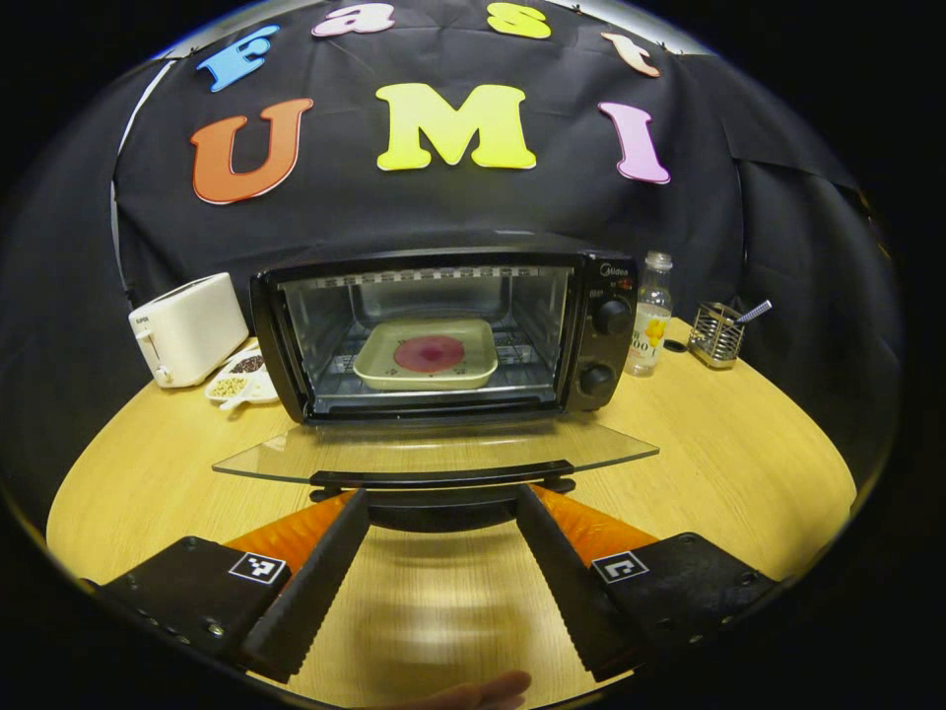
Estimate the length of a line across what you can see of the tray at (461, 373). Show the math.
Physical span ≈ 14.8 cm
Opposite edges: (359, 354), (496, 354)
Apparent span = 496 - 359 = 137 px
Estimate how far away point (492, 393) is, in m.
0.29
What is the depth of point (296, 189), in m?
0.49
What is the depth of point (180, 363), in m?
0.35
